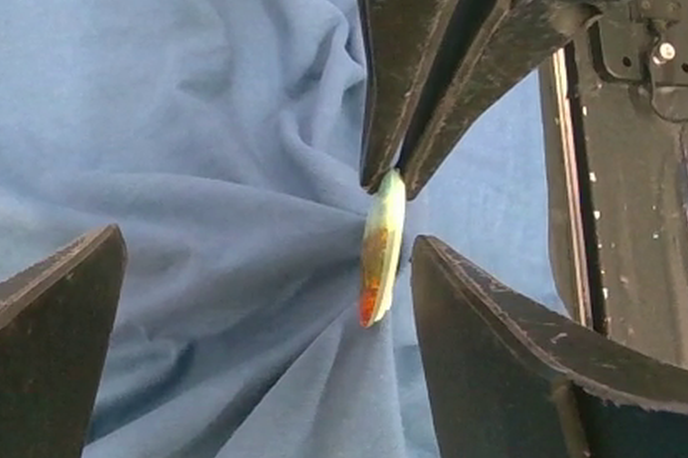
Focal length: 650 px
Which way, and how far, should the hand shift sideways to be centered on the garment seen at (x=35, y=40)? 11.3 centimeters to the left.
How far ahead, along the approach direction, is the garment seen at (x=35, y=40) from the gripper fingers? 15.3 centimeters.
